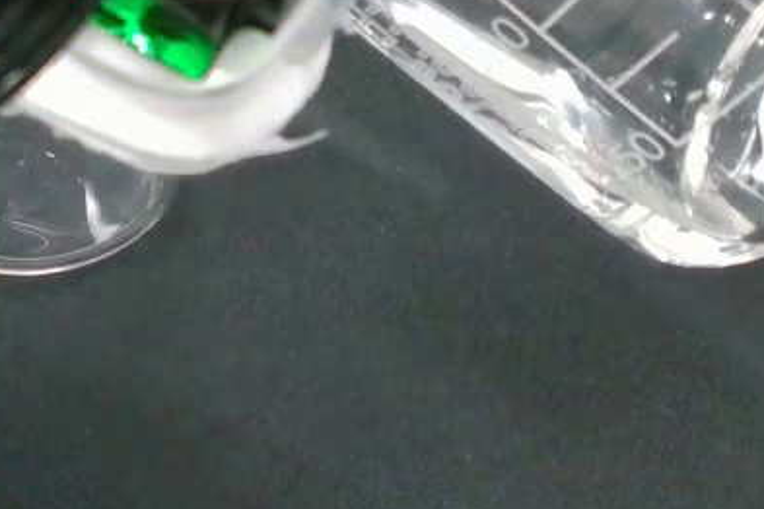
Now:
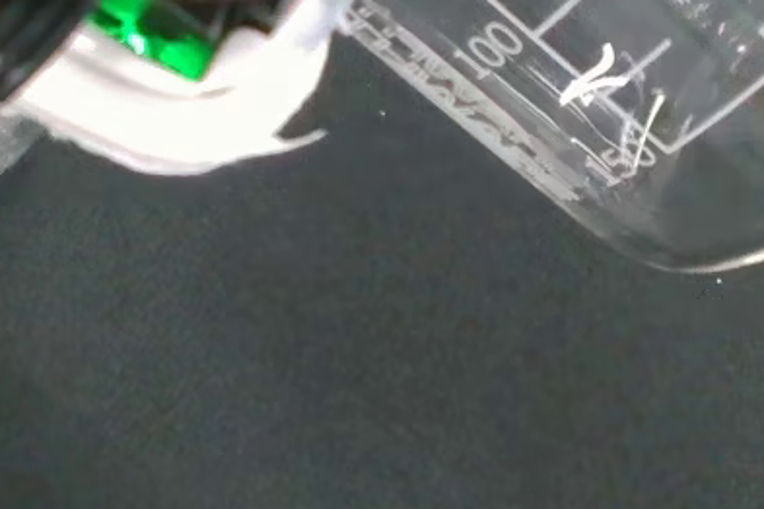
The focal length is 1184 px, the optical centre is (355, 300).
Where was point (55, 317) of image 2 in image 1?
[235, 351]
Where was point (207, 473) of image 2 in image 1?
[430, 485]
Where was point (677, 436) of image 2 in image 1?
out of view
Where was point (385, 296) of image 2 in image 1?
[610, 267]
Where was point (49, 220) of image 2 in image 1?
[215, 259]
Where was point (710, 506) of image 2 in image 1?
out of view
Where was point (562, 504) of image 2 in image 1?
out of view
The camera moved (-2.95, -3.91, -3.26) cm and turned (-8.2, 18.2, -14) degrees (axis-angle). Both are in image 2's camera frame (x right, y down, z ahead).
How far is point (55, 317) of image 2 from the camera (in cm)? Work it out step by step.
Match in image 1: (235, 351)
Lens distortion: small
Without the rotation = (235, 351) rotated by (8.2, -18.2, 14) degrees = (-159, 96)
Parallax in y = 96 - 317 = -221 px
Pixels from centre = 96 - 300 = -204 px
Depth = (focal length * move down - pixels from centre * move ahead) / parallax = (1184 * (-3.91) - (-204) * (-3.26)) / (-221) = (-4629.44 - 665.04) / (-221) = -5294.48 / (-221) = 24.0 cm
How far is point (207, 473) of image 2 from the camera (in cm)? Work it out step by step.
Match in image 1: (430, 485)
Lens distortion: small
Without the rotation = (430, 485) rotated by (8.2, -18.2, 14) degrees = (24, 284)
Parallax in y = 284 - 473 = -189 px
Pixels from centre = 284 - 300 = -16 px
Depth = (focal length * move down - pixels from centre * move ahead) / parallax = (1184 * (-3.91) - (-16) * (-3.26)) / (-189) = (-4629.44 - 52.16) / (-189) = -4681.6 / (-189) = 24.8 cm
